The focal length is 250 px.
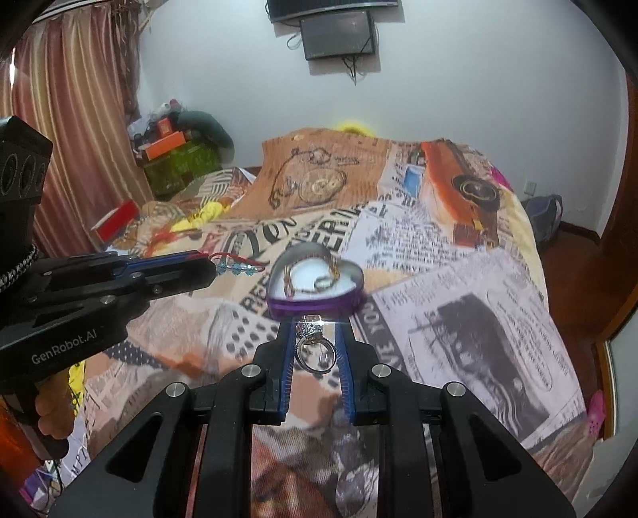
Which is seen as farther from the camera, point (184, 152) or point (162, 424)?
point (184, 152)

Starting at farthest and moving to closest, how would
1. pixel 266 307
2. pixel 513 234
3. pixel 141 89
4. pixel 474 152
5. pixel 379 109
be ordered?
1. pixel 141 89
2. pixel 379 109
3. pixel 474 152
4. pixel 513 234
5. pixel 266 307

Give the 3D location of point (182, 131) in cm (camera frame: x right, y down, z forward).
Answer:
(-84.1, -87.0, 129.8)

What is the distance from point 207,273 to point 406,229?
29.1cm

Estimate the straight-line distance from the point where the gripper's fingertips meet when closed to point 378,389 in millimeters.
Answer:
62

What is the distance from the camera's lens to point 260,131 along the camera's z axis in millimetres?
1496

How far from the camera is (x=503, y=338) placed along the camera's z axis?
0.18 m

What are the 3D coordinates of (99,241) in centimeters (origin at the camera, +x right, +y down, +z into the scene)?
(-102.5, -10.6, 87.2)

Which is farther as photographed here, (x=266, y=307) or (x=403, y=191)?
(x=403, y=191)

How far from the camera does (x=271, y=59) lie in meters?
1.12

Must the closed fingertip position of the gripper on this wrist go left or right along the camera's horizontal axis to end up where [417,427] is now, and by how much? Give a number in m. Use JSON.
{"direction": "right", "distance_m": 0.028}

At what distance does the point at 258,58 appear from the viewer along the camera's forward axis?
1.13 m

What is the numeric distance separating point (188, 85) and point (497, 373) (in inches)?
85.70

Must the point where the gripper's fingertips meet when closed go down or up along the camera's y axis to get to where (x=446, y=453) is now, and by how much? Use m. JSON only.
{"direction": "down", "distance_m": 0.016}

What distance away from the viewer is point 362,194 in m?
0.53

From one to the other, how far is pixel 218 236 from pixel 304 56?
1349 millimetres

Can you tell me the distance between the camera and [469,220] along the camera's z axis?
492 mm

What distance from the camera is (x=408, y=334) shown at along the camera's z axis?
0.21m

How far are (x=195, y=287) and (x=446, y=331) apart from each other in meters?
0.21

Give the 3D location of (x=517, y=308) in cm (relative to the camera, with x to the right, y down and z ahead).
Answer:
(22.8, 4.9, 19.7)

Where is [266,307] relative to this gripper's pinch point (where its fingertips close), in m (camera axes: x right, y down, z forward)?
(-0.049, 0.011, 0.135)

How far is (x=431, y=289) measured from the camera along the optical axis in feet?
0.82

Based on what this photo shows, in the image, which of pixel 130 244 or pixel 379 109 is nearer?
pixel 130 244

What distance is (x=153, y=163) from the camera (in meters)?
1.36

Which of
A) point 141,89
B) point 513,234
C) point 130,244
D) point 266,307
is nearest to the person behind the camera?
point 266,307

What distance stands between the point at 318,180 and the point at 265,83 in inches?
45.30

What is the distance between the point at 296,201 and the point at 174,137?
1230 millimetres
